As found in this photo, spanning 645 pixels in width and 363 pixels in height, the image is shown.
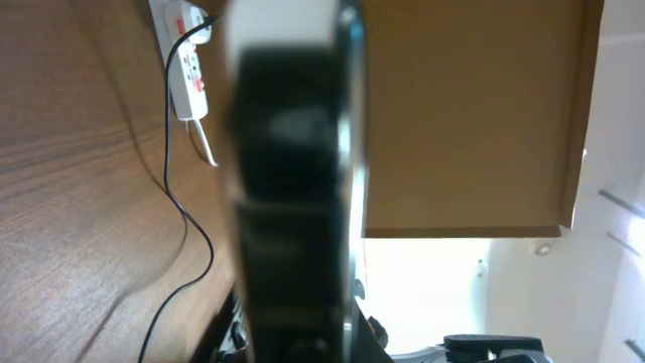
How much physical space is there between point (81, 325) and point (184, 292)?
6.73 inches

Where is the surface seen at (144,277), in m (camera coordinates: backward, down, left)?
(-0.377, 0.111, 0.207)

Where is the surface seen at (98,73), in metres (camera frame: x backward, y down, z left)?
(-0.329, -0.110, 0.228)

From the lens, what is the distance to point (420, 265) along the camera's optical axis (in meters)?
2.85

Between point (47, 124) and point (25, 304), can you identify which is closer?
point (25, 304)

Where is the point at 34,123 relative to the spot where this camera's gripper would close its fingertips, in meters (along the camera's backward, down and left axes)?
(-0.166, -0.081, 0.231)

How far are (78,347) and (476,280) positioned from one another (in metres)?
3.08

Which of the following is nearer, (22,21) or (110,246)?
(22,21)

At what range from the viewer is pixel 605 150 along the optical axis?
7.234 ft

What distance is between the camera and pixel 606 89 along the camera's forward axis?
6.700 ft

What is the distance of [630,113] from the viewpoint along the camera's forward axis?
208.2cm

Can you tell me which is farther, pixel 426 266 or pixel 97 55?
pixel 426 266

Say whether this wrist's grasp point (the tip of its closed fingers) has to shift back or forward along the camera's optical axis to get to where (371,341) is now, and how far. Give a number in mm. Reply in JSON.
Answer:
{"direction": "back", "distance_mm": 33}

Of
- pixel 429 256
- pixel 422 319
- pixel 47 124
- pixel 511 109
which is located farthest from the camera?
pixel 422 319

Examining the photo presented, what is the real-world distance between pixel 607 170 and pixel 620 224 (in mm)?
475

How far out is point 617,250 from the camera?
249.2 centimetres

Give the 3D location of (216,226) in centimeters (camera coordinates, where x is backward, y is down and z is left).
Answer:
(-56.5, 7.7, 18.5)

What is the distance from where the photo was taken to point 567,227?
851 millimetres

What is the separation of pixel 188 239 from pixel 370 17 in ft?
2.03

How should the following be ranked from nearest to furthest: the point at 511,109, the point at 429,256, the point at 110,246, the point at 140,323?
the point at 110,246 < the point at 140,323 < the point at 511,109 < the point at 429,256

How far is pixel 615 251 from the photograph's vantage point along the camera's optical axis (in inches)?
98.35

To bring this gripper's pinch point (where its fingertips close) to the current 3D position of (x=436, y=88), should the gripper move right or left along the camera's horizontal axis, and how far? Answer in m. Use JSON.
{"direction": "right", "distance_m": 0.274}

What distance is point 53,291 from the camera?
267 mm

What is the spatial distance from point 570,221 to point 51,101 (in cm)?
106.0

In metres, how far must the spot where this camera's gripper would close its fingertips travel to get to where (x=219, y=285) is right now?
0.52

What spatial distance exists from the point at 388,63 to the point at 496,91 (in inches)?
10.34

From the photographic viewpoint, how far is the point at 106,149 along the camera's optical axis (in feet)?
1.09
